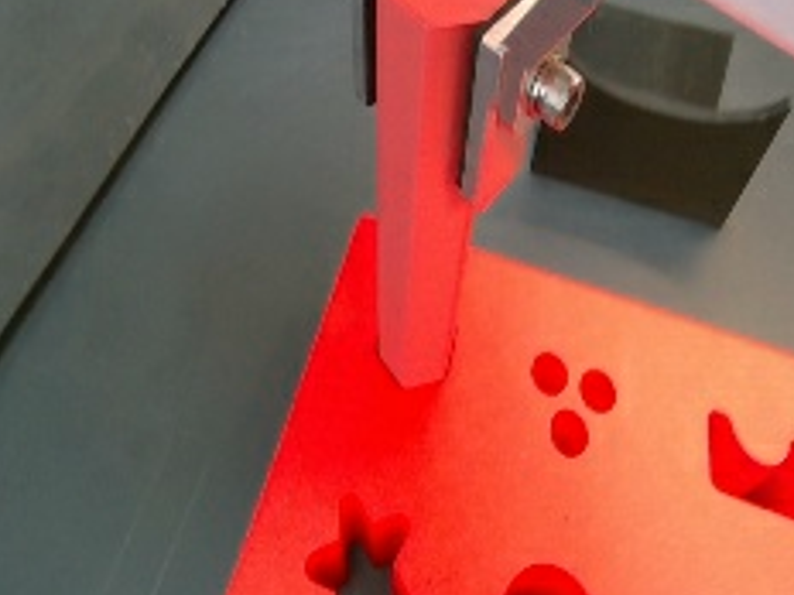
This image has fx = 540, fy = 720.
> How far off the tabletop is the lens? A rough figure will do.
25 cm
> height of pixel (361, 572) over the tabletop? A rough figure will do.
0 cm
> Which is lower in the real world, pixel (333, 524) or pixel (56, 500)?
pixel (56, 500)
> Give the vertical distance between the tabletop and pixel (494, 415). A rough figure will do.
5 cm
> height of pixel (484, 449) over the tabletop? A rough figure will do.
5 cm
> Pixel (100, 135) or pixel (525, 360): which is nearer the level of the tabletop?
pixel (100, 135)
